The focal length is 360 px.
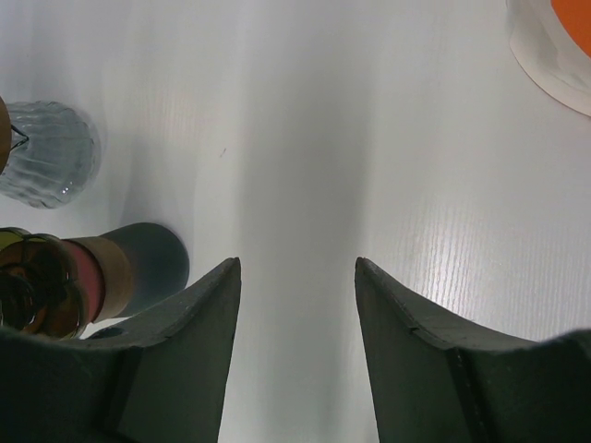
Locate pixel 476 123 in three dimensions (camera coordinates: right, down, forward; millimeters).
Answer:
(144, -83, 293)

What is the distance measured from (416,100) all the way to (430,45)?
4.6 cm

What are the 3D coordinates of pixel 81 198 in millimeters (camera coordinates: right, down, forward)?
(-230, -27, 378)

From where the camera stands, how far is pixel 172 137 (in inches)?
13.92

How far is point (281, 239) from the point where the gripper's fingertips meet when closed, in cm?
18.3

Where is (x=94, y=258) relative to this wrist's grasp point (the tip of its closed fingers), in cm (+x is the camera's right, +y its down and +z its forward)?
(-14.3, 0.7, 10.2)

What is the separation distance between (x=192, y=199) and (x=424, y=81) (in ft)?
0.77

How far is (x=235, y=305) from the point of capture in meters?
0.14

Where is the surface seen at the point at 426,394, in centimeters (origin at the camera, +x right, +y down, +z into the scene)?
(2.3, 3.1, 6.6)

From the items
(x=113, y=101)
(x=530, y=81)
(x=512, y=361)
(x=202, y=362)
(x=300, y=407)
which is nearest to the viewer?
(x=512, y=361)

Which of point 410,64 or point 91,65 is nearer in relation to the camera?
point 410,64

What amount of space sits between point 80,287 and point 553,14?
13.90 inches

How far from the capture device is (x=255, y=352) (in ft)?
1.12

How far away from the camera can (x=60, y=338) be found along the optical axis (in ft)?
0.71

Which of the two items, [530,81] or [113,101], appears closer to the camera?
[530,81]

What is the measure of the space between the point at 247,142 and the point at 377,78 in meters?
0.13

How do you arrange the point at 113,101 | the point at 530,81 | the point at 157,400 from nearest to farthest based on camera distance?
the point at 157,400, the point at 530,81, the point at 113,101

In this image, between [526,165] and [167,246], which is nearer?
[526,165]

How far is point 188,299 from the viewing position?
0.322ft

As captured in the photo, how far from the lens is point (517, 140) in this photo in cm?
28.7

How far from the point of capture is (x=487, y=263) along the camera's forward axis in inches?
11.60

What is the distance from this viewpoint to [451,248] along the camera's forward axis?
0.30 m

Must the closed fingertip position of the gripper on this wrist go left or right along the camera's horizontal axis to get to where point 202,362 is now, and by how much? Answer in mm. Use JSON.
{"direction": "left", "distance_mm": 23}

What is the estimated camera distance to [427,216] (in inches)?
11.96

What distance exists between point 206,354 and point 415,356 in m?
0.05

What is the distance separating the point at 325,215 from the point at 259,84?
13.6cm

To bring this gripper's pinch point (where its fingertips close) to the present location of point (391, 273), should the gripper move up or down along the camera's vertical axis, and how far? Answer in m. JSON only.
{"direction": "down", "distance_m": 0.026}
